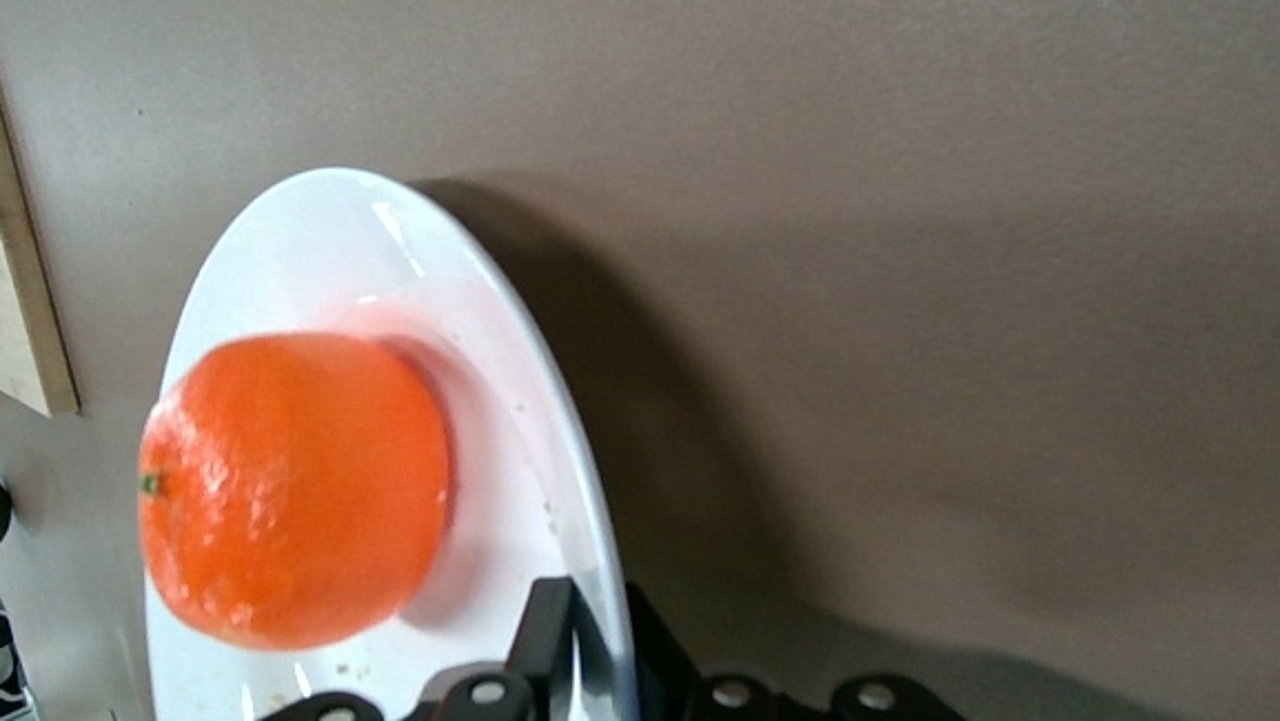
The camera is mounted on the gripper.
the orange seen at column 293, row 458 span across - 0.06 metres
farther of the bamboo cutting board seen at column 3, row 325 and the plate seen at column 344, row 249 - the bamboo cutting board
